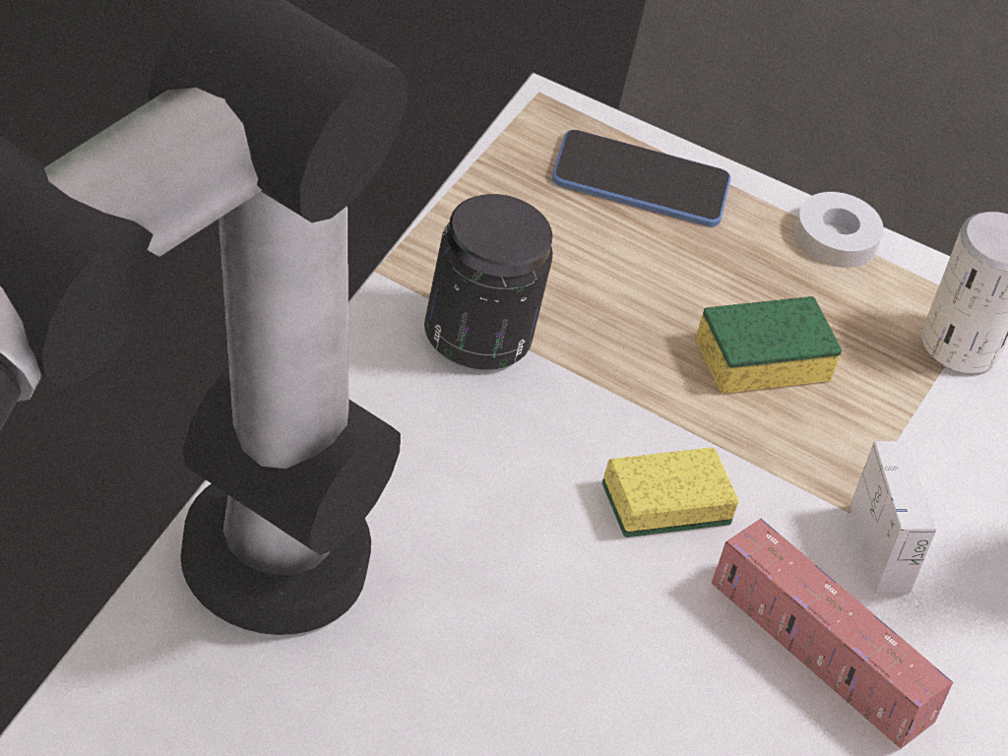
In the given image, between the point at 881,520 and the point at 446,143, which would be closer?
the point at 881,520

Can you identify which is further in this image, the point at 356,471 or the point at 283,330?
the point at 356,471

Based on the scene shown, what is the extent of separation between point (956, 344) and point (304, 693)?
0.628 meters

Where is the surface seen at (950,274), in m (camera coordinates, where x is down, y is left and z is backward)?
(-0.081, -0.349, -2.212)

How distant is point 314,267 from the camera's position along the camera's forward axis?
1.691m

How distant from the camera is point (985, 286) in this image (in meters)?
2.188

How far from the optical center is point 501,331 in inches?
84.13

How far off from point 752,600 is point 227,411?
416 millimetres

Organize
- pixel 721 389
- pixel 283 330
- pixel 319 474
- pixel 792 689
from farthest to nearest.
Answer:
pixel 721 389
pixel 792 689
pixel 319 474
pixel 283 330

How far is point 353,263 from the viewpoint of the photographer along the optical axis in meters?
3.126

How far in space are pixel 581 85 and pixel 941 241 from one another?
72.6cm

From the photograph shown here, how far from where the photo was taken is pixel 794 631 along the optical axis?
2.012 m

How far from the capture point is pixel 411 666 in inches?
77.24

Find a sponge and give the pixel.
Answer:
(669,491)

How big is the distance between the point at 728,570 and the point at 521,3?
1.583 m

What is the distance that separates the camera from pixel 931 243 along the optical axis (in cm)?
280.8

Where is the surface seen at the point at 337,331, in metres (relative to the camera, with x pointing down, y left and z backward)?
(-0.029, 0.104, -1.768)

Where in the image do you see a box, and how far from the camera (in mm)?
(831, 633), 1983 mm

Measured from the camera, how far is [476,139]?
3305 millimetres
